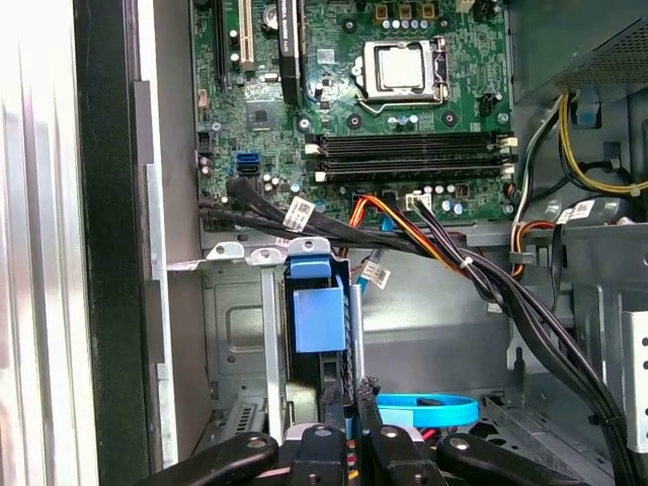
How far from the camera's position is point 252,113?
0.303 metres

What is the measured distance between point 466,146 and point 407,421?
0.728 ft

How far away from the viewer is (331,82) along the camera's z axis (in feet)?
1.010

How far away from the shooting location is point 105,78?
0.476 ft

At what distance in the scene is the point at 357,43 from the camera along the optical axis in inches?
12.17

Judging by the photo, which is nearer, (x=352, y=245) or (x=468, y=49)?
(x=352, y=245)

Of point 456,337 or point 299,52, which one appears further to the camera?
point 456,337

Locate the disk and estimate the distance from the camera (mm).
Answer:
[319,320], 167 mm

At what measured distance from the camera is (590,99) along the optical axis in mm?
322

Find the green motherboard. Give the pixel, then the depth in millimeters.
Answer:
(355,91), 309 millimeters

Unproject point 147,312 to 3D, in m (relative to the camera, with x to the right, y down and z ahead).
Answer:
(-0.067, 0.024, 0.150)

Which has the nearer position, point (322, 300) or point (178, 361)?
point (322, 300)

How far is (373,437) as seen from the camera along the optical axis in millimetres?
110

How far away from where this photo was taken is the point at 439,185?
0.302 m

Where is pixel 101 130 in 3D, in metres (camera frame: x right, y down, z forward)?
(-0.081, -0.043, 0.145)

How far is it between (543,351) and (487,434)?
0.329ft

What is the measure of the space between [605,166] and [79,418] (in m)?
0.475

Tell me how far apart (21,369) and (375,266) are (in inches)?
11.37

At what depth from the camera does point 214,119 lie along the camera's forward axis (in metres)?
0.302
